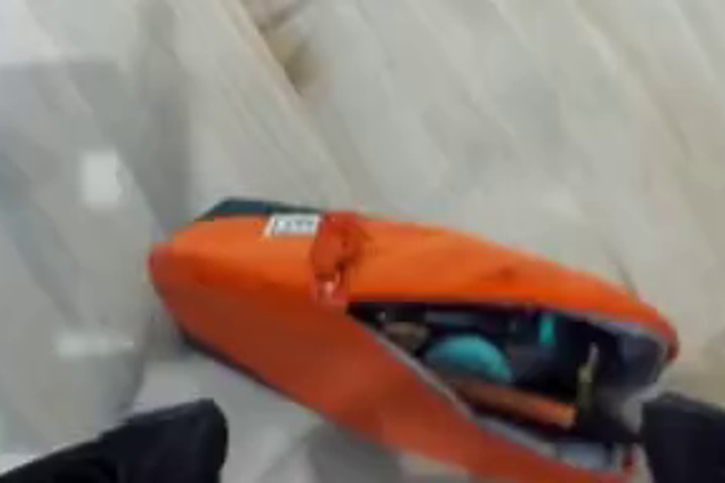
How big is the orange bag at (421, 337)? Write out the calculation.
True span ≈ 21.9 cm
Endpoints: (155, 249), (616, 402)
Apparent span = √((616 − 155)² + (402 − 249)²) = 486 px
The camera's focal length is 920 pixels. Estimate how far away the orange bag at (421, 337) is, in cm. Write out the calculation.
Depth = focal length × true span / apparent span = 920 × 21.9 / 486 = 41.5 cm
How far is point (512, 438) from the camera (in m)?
0.365
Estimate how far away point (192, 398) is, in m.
0.457
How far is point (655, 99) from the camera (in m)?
0.452
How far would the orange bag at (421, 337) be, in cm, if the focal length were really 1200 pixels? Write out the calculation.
Depth = focal length × true span / apparent span = 1200 × 21.9 / 486 = 54.1 cm
